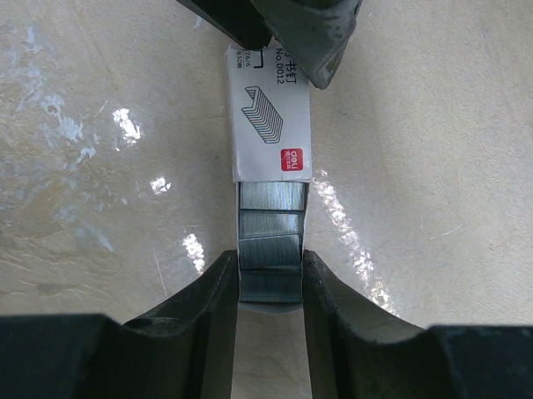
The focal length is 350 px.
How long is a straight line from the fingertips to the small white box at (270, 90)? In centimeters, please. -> Estimated at 6.8 centimeters.
